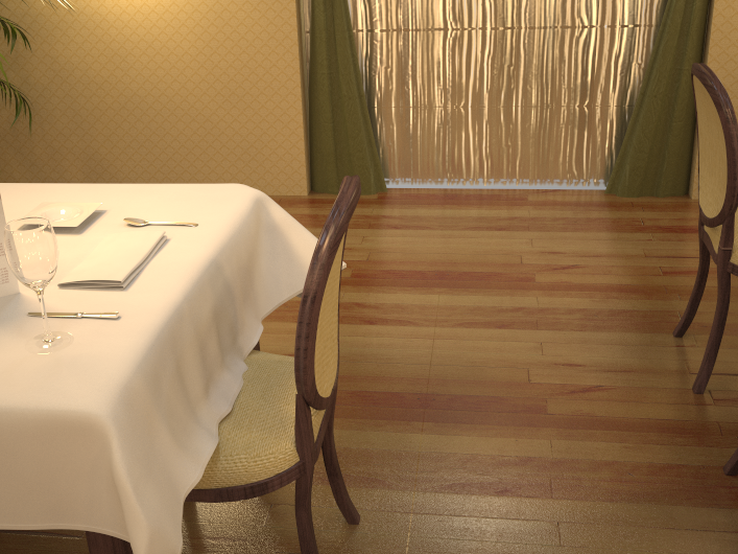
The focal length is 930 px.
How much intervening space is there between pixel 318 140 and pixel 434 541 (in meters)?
2.66

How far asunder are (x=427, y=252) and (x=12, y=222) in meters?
2.49

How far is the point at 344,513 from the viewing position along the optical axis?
7.56 feet

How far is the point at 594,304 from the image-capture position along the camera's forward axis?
11.2 feet

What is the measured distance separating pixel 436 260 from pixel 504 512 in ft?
5.30

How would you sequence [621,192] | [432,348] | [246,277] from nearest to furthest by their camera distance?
[246,277] < [432,348] < [621,192]

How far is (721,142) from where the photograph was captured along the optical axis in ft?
8.50

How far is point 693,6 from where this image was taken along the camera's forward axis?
4.06 m

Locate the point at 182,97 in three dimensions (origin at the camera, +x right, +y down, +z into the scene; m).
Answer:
(-0.91, -0.88, 4.49)

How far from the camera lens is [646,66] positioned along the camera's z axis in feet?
14.3

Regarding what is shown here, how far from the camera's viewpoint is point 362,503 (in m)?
2.40

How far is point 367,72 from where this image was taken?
452cm

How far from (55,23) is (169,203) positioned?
2559 mm

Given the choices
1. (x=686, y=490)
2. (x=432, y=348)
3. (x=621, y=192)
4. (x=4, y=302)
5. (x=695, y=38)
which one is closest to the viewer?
(x=4, y=302)

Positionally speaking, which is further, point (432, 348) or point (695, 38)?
point (695, 38)

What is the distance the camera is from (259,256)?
2.32 meters

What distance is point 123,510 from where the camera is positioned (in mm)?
1439

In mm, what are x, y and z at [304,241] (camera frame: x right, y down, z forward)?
(-167, -90, 2385)

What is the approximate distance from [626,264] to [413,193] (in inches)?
48.8

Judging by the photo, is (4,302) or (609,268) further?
(609,268)

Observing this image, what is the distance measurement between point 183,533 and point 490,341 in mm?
1307

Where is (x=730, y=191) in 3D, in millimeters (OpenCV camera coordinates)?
(993, -234, 2575)

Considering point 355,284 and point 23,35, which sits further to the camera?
point 23,35
